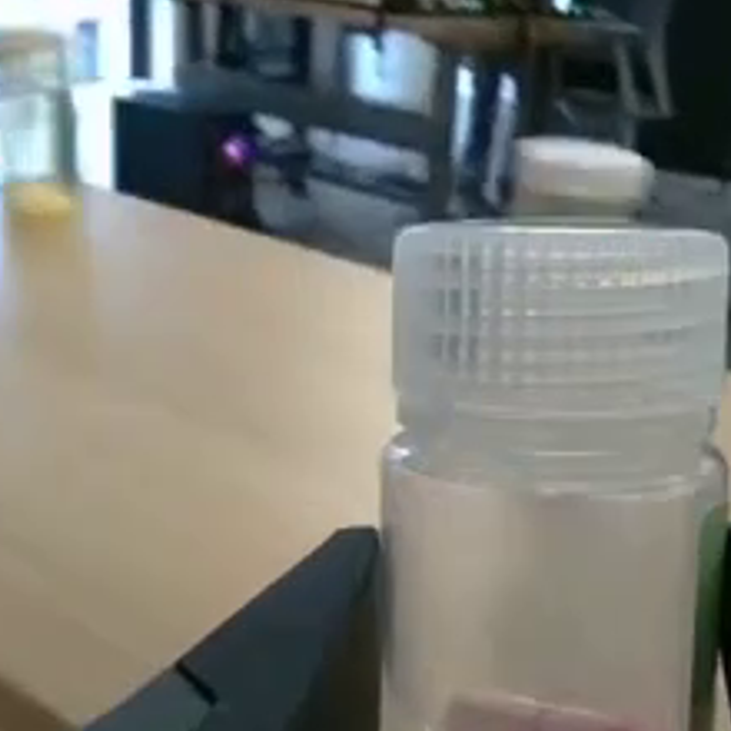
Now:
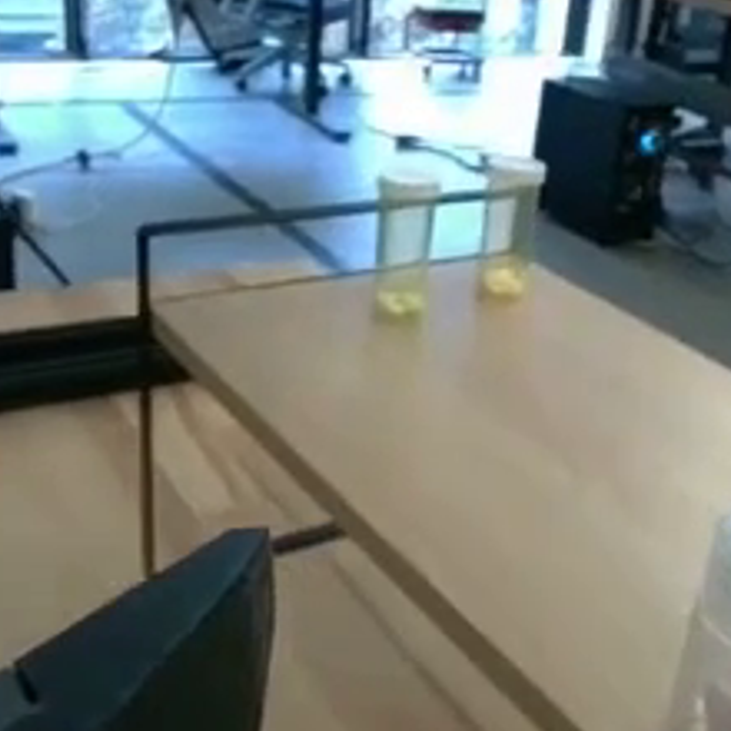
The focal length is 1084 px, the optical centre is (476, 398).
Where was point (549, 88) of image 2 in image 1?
[120, 106]
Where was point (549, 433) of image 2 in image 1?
[133, 368]
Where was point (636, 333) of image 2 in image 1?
[245, 244]
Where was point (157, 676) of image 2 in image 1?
on the gripper
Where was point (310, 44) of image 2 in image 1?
out of view
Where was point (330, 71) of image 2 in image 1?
out of view
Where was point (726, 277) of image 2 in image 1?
hidden
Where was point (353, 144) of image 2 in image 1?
out of view
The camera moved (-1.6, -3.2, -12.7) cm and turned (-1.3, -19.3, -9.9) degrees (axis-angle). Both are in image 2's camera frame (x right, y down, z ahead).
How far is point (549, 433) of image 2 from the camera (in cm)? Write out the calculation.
In image 1: (133, 368)
Lens distortion: small
Without the rotation = (133, 368) rotated by (1.3, 19.3, 9.9) degrees = (519, 320)
Parallax in y = 320 - 433 = -113 px
Pixels from centre = 320 - 398 = -78 px
Depth = (focal length * move down - pixels from centre * move ahead) / parallax = (1084 * (-3.2) - (-78) * (-12.7)) / (-113) = (-3468.8 - 990.6) / (-113) = -4459.4 / (-113) = 39.5 cm
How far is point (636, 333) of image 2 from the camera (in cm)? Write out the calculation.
In image 1: (245, 244)
Lens distortion: small
Without the rotation = (245, 244) rotated by (1.3, 19.3, 9.9) degrees = (644, 215)
Parallax in y = 215 - 333 = -118 px
Pixels from centre = 215 - 398 = -183 px
Depth = (focal length * move down - pixels from centre * move ahead) / parallax = (1084 * (-3.2) - (-183) * (-12.7)) / (-118) = (-3468.8 - 2324.1) / (-118) = -5792.9 / (-118) = 49.1 cm
